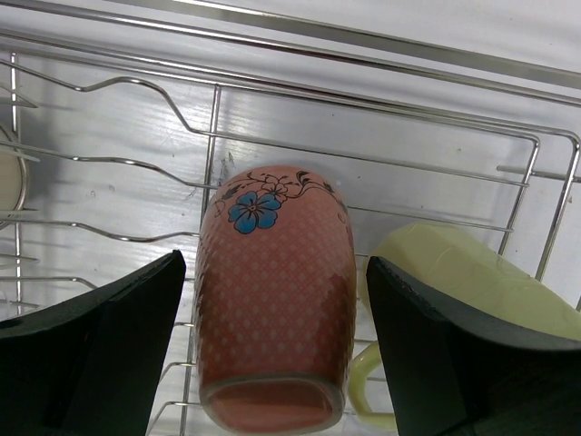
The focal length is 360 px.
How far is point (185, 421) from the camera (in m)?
0.278
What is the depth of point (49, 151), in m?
0.222
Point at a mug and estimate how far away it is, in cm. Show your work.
Position in the image: (277, 272)
Edges: (196, 300), (355, 300)
Size in the image = 355 − 196 = 159 px
Physical size ≈ 6.3 cm
Depth = focal length × physical size / size in the image = 360 × 6.3 / 159 = 14.3 cm
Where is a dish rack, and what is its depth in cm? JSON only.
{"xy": [172, 124], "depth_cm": 22.3}
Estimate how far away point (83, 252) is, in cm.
24.0
